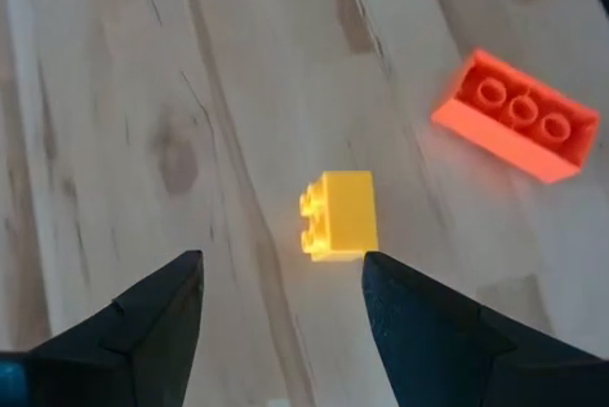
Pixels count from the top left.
**Is it true that advancing the gripper 0.02 m would make its fingertips overshoot the yellow block at (339, 237)?**
nope

**Direction in the image for moving the yellow block at (339, 237) to the orange block at (502, 110)? Answer up or down.**
up

**The orange block at (502, 110) left of gripper?**
nope

**Someone wants to drag the yellow block at (339, 237) to the orange block at (502, 110). Do they drag it right or left in the picture?**
right

